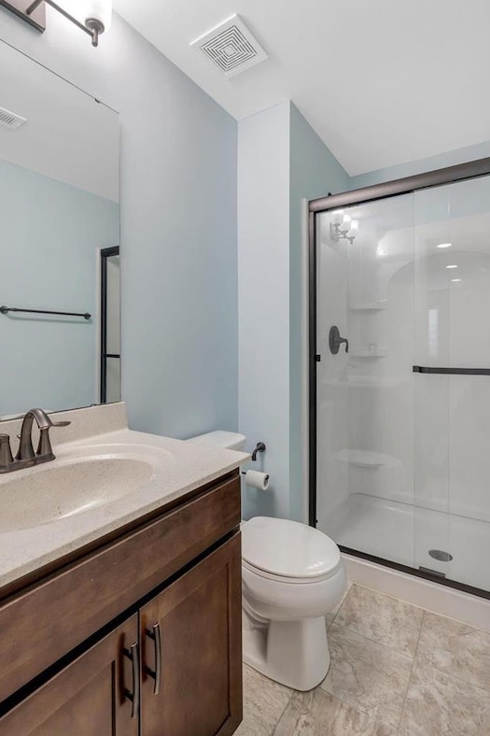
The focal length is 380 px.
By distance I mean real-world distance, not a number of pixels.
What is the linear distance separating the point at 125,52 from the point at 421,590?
2.55 metres

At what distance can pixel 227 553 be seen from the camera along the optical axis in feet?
3.40

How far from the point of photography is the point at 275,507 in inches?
76.0

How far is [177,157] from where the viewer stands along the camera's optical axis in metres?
1.57

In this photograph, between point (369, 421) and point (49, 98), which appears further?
point (369, 421)

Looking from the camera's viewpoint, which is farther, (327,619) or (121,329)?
(327,619)

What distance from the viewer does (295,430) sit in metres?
1.91

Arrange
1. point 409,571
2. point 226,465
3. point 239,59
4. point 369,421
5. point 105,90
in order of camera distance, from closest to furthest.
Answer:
point 226,465
point 105,90
point 239,59
point 409,571
point 369,421

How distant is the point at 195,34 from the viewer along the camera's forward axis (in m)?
1.37

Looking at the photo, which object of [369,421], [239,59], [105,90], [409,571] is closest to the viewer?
[105,90]

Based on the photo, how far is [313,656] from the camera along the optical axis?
4.54 feet

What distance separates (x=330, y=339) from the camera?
2168mm

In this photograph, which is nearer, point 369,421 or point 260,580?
point 260,580

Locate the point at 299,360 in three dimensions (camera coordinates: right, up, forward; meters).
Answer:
(0.27, 0.05, 1.95)

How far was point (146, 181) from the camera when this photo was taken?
1.43 meters

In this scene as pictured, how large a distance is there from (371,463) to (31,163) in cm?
228

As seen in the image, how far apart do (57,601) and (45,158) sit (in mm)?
1168

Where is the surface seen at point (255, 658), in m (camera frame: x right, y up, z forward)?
(0.04, -1.07, 1.47)

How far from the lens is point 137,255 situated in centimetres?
140

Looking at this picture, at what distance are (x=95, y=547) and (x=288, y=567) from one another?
2.74ft

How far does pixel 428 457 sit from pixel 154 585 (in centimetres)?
190

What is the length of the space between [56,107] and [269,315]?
3.86 feet

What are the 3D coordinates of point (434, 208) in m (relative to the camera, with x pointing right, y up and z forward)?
(0.98, 0.83, 1.95)
